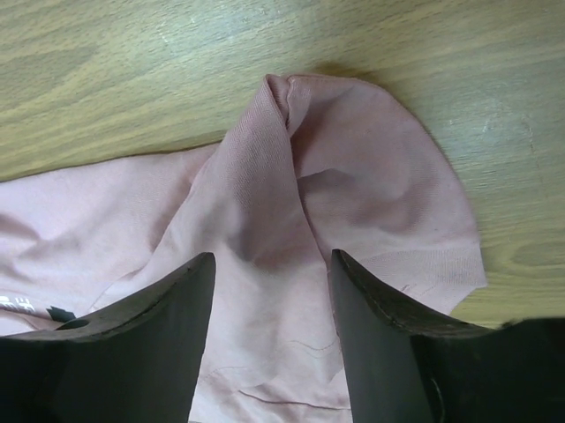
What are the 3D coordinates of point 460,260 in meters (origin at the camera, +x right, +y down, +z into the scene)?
(0.087, 0.023, 0.171)

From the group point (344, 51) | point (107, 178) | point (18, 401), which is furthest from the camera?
point (107, 178)

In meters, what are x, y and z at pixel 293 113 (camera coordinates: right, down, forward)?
(0.004, -0.038, 0.132)

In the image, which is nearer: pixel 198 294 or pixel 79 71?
pixel 198 294

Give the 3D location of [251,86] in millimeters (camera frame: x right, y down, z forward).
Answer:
(-15, -57, 157)

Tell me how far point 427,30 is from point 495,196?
0.249ft

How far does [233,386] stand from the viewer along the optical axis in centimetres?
24.9

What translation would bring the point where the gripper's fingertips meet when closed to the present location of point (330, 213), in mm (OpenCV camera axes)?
(27, -19, 16)

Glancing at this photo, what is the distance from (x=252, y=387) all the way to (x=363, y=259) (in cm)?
13.6

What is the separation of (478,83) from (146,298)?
5.53 inches

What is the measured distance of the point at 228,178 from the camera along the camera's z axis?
0.142m

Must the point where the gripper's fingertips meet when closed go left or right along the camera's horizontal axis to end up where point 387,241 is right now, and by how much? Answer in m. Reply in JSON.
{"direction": "right", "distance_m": 0.055}

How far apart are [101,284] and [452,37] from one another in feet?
0.749

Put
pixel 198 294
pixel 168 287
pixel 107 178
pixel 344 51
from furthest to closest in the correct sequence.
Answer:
pixel 107 178 > pixel 344 51 > pixel 198 294 > pixel 168 287

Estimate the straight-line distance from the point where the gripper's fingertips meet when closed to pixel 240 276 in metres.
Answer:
0.029

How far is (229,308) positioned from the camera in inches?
7.33

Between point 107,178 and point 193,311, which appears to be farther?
point 107,178

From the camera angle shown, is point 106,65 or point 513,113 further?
point 106,65

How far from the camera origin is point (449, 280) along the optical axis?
178mm

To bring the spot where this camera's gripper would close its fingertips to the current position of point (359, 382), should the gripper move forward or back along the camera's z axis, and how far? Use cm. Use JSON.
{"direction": "back", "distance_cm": 5.3}

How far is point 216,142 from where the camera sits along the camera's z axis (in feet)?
0.568

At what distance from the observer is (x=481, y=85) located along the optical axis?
13.4cm

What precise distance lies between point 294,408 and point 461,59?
246 mm

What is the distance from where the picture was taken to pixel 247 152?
0.449 feet

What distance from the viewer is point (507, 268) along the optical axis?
0.171 meters

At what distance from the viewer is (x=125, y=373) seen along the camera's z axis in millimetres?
67
